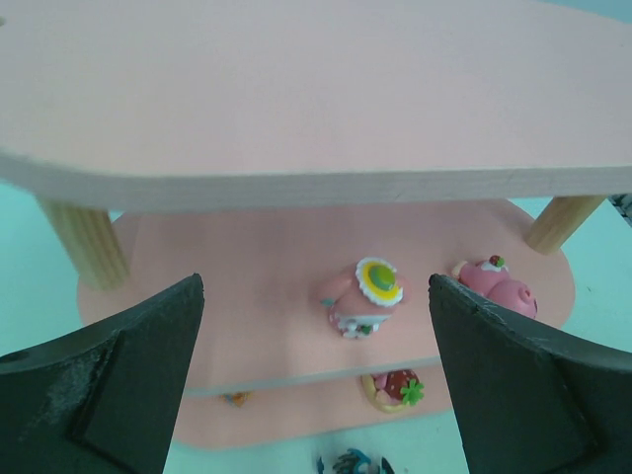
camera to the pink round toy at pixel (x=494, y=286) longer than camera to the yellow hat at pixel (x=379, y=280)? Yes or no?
Yes
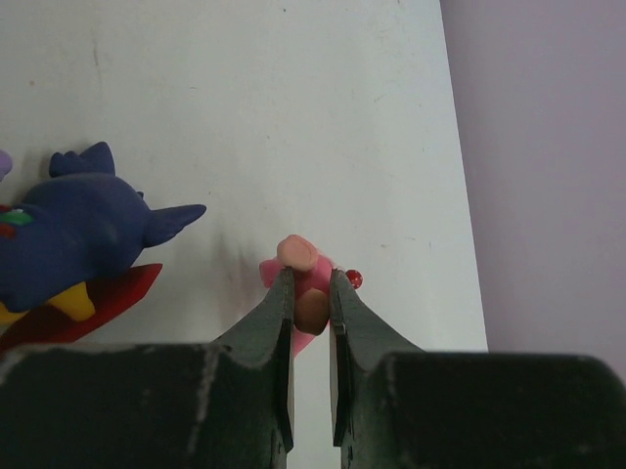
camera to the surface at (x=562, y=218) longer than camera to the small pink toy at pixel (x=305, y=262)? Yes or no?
Yes
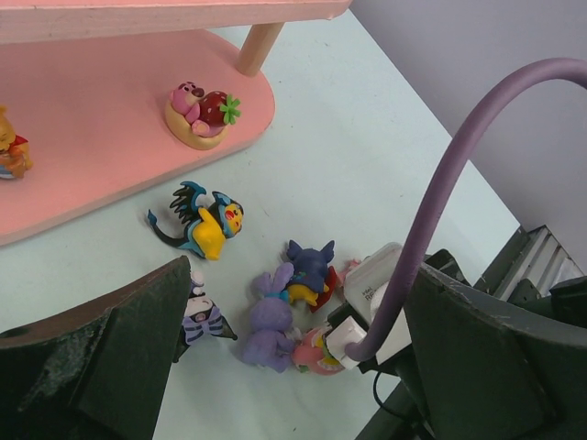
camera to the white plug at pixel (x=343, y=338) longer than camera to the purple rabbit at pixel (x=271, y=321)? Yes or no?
No
